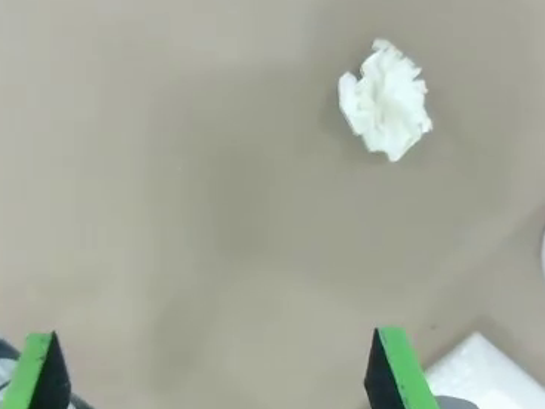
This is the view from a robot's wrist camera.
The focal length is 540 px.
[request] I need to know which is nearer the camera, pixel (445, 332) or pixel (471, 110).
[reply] Pixel (471, 110)
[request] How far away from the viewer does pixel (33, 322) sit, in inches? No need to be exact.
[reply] 17 inches
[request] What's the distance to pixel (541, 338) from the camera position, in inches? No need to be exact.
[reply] 15 inches
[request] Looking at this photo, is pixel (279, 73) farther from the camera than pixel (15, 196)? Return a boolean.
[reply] False
